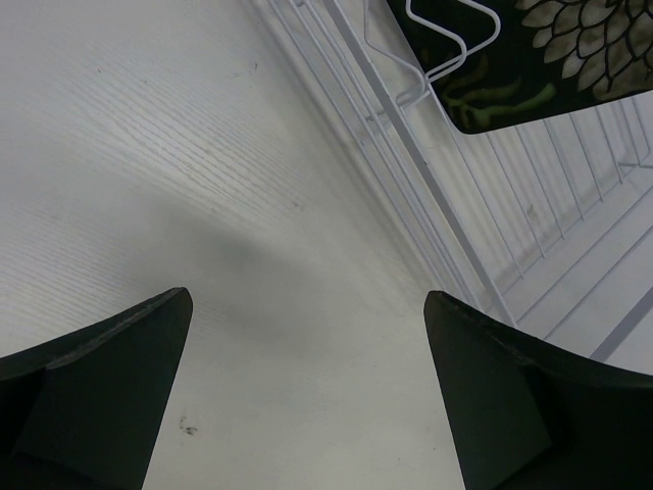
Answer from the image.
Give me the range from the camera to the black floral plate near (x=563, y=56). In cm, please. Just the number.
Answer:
23.3
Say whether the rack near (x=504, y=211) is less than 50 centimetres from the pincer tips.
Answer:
Yes
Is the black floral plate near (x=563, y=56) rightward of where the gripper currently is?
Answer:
Yes
